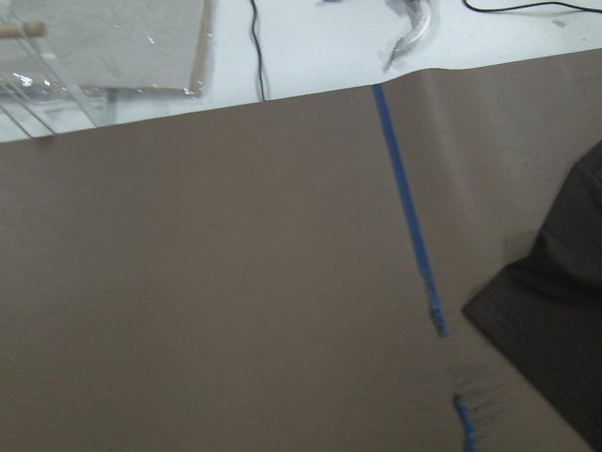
Depth-wise, the surface at (x=384, y=69) or the surface at (x=222, y=111): which comes first?
the surface at (x=222, y=111)
Which is the closer of the two, the surface at (x=565, y=194) or the surface at (x=435, y=419)?
the surface at (x=435, y=419)
What's the distance from my viewpoint to the surface at (x=71, y=144)? A rough figure will do.
approx. 15 in
Between the surface at (x=452, y=283) and the surface at (x=235, y=23), which is at greater depth?
the surface at (x=235, y=23)
Could you work out the distance between the surface at (x=452, y=283) and the surface at (x=435, y=419)? A rough figure will do.
approx. 4 in
Say how far the surface at (x=71, y=144) is from the surface at (x=565, y=194). A rough figure will do.
approx. 17 in
